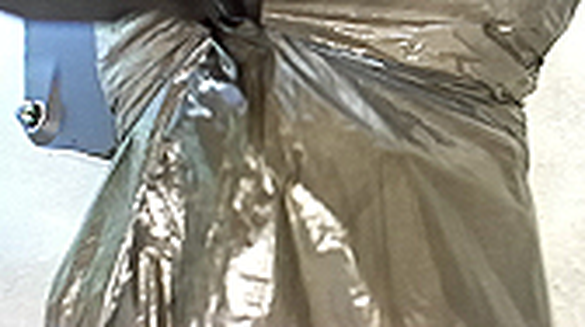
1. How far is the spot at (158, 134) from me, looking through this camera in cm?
13.5 centimeters
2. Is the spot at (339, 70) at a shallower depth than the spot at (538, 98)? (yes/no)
yes
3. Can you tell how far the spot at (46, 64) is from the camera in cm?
53.3 centimeters
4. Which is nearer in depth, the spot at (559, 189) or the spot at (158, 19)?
the spot at (158, 19)
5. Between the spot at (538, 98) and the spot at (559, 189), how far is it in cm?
15.4 centimeters
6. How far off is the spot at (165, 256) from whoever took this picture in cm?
13.3 centimeters
